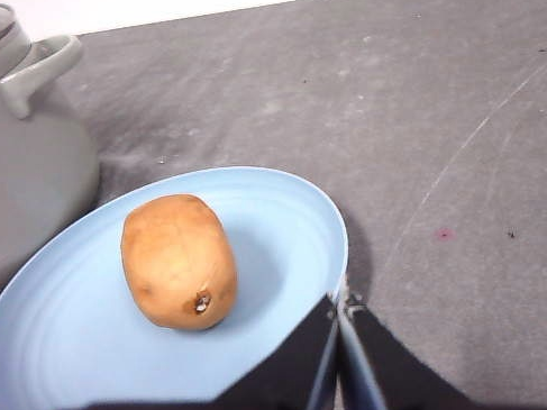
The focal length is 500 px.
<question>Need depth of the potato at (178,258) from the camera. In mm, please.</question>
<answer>240 millimeters</answer>
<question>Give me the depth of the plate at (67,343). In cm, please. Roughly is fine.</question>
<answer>28 centimeters</answer>
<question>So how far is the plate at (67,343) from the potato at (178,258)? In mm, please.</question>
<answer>98 millimeters</answer>
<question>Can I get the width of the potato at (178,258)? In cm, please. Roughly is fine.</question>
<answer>5 centimeters</answer>
